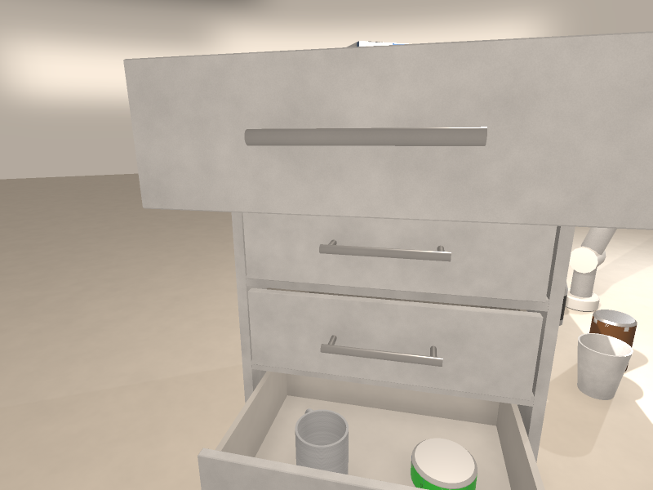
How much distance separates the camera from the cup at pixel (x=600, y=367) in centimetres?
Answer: 72.2
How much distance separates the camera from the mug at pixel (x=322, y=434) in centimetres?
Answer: 56.8
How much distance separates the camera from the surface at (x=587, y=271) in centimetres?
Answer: 106.9
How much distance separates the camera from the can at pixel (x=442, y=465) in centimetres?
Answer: 53.4
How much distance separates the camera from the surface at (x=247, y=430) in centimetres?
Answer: 56.4
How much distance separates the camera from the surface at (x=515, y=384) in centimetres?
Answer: 50.9
